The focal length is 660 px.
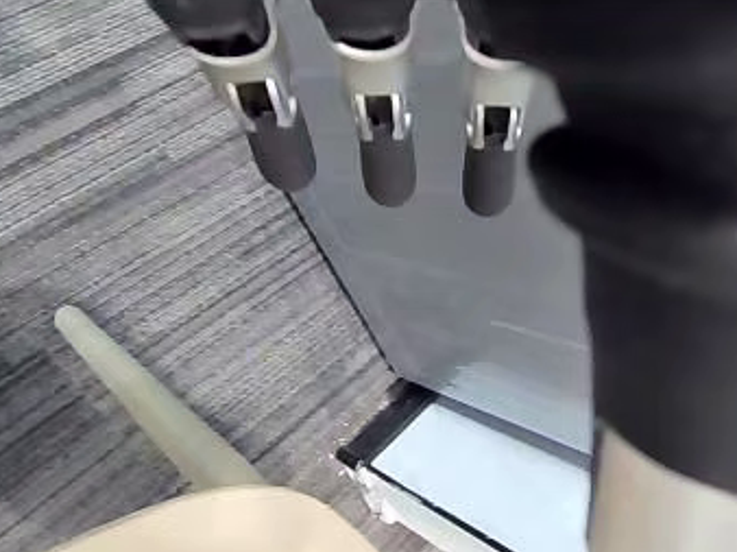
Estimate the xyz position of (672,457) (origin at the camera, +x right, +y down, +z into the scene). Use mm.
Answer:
(32, 19, 65)

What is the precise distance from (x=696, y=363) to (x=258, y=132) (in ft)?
0.42

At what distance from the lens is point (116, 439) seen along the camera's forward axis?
2.267ft

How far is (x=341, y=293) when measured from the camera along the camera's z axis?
0.80 m

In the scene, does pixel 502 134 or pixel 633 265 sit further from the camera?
pixel 502 134

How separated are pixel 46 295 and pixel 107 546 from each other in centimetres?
43.2

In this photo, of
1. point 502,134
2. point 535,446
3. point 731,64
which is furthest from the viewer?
point 535,446

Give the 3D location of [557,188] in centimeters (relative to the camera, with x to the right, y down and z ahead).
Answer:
(1.9, -0.9, 6.3)

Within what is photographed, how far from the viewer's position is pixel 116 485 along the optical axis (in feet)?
2.28

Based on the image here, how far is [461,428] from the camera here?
77.5 centimetres

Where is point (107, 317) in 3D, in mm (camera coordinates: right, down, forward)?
(-245, 42, 678)

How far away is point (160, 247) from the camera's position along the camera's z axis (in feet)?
2.29

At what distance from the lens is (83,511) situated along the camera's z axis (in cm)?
68.0

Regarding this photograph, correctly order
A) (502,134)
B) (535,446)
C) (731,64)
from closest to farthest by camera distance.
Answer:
(731,64)
(502,134)
(535,446)

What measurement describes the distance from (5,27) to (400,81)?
58.3 centimetres

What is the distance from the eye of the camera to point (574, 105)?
6.0cm

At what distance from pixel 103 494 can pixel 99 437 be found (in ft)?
0.19

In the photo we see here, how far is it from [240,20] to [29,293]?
608mm

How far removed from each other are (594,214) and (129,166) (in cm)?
66.9

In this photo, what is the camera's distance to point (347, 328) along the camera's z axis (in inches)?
31.98

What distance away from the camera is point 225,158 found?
2.364 ft

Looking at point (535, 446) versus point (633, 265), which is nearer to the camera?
point (633, 265)

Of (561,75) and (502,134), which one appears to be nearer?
(561,75)
